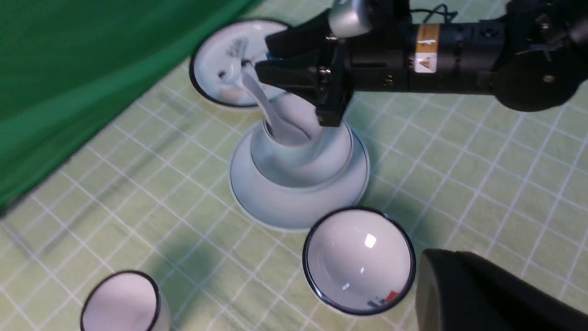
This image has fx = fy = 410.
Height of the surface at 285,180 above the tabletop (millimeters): 37
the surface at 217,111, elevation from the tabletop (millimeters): 0
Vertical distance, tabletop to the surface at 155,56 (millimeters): 32
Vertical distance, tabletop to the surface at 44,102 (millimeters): 76
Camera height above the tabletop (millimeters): 455
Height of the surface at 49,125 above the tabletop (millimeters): 54
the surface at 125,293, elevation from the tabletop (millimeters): 58
